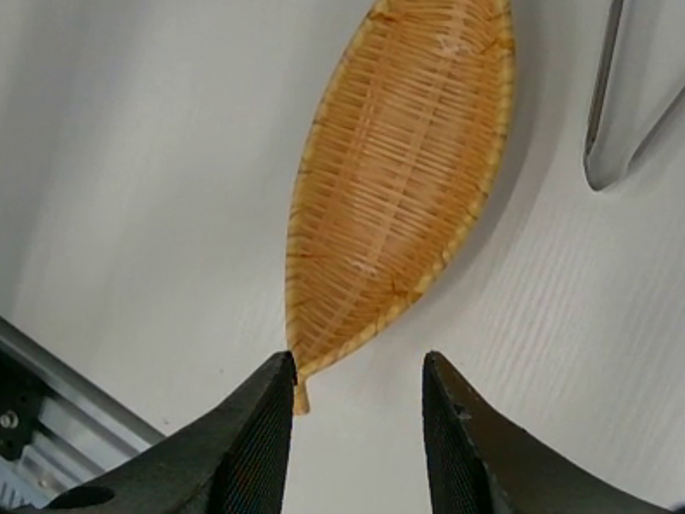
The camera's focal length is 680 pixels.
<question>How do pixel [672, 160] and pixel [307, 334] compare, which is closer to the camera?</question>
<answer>pixel [672, 160]</answer>
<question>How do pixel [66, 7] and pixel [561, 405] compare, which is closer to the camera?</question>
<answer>pixel [561, 405]</answer>
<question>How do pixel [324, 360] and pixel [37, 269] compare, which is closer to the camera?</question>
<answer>pixel [324, 360]</answer>
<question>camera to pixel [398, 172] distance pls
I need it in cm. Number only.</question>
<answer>37.7</answer>
